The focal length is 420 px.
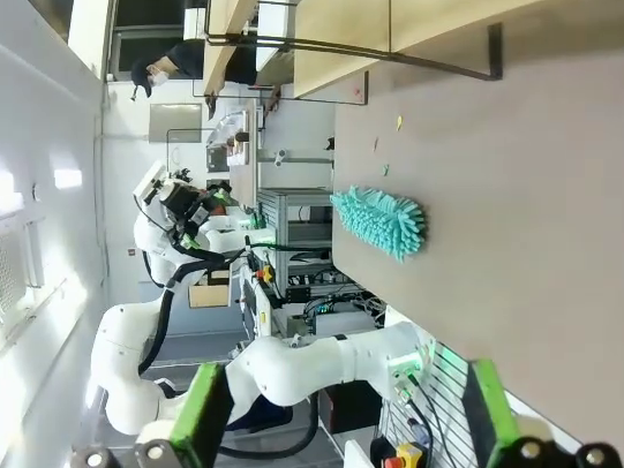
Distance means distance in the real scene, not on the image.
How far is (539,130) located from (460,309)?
0.32 meters

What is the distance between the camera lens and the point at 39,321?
2224 millimetres

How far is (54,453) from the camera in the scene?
2021 mm

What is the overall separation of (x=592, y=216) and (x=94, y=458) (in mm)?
465

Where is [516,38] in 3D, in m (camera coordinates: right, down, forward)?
(0.264, -0.261, 0.466)

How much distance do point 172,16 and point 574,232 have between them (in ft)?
13.38

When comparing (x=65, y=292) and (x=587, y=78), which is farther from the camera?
(x=65, y=292)

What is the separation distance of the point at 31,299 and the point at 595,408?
276.1 centimetres

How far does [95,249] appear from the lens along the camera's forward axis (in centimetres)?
341.9

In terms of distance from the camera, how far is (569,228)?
41.4 cm

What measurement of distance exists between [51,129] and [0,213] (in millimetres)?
940

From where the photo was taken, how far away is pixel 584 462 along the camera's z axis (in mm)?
72

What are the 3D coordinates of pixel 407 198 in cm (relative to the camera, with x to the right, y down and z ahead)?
(18.8, -7.1, 81.2)

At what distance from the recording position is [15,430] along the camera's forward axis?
1660mm

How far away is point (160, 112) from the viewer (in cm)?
362.0

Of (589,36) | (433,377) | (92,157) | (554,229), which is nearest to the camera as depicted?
(589,36)

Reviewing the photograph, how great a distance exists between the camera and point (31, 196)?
7.456 feet

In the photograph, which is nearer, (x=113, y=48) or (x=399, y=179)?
(x=399, y=179)

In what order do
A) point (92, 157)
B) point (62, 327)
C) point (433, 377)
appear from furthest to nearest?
1. point (92, 157)
2. point (62, 327)
3. point (433, 377)

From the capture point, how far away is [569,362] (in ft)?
1.35

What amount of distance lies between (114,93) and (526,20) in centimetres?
392.3

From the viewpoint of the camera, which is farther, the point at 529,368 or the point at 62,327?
the point at 62,327

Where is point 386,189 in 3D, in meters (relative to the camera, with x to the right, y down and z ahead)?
(0.164, -0.099, 0.910)
